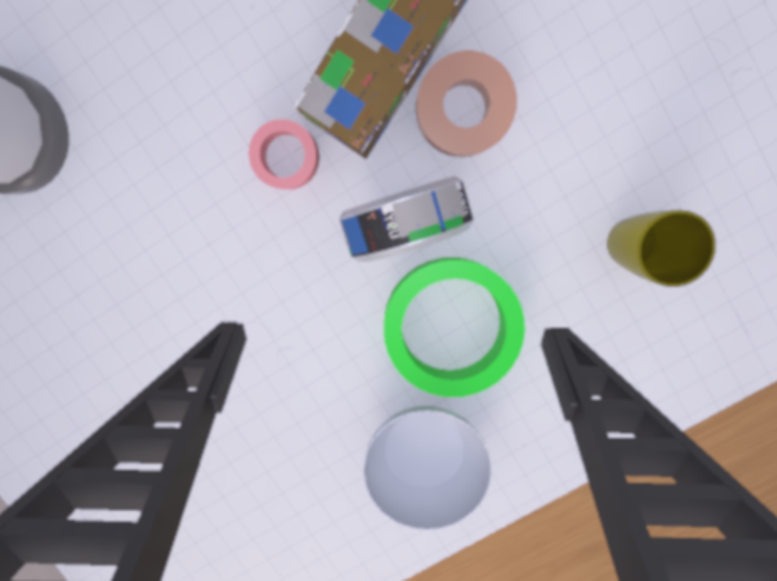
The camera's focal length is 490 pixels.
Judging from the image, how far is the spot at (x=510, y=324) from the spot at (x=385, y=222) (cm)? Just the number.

13.2

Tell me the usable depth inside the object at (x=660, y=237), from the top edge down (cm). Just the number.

5.6

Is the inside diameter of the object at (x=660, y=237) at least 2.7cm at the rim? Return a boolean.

True

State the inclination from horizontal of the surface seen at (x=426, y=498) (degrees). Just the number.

50

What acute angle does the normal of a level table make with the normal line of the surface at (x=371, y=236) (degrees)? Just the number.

34

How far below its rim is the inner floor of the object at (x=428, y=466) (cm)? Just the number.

3.2

